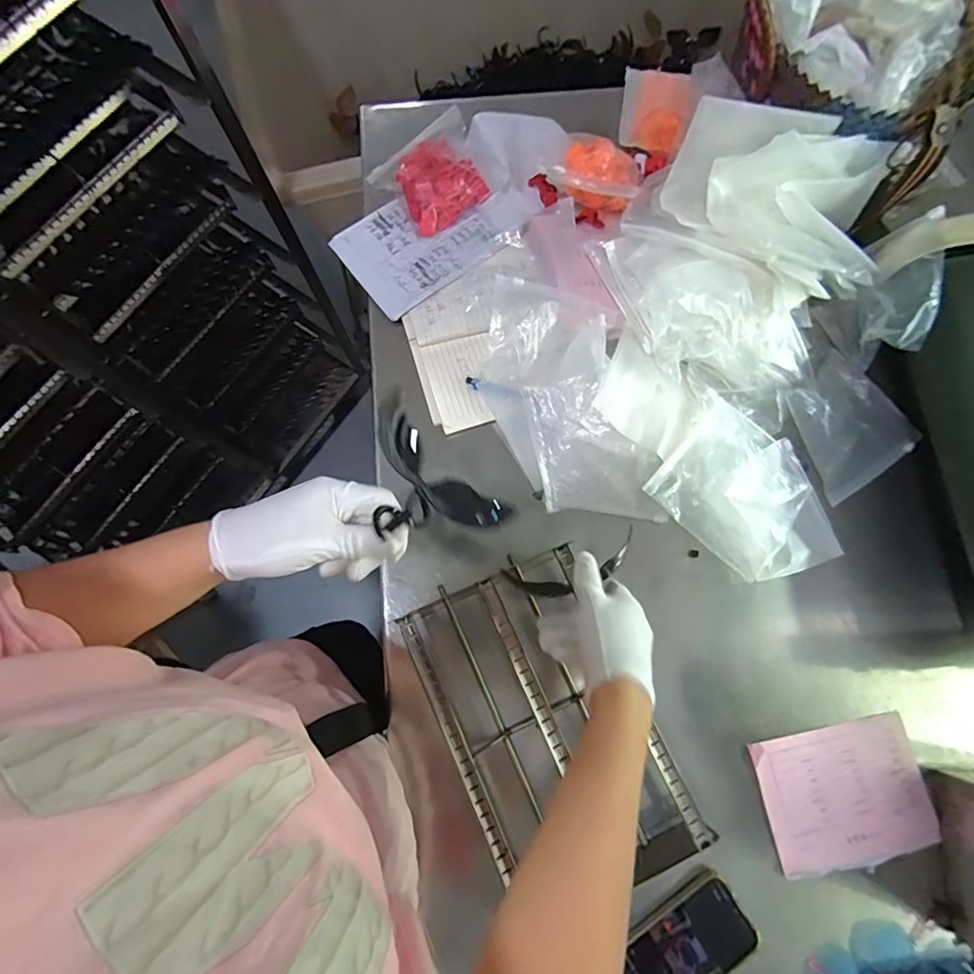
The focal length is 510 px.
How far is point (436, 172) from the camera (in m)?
0.640
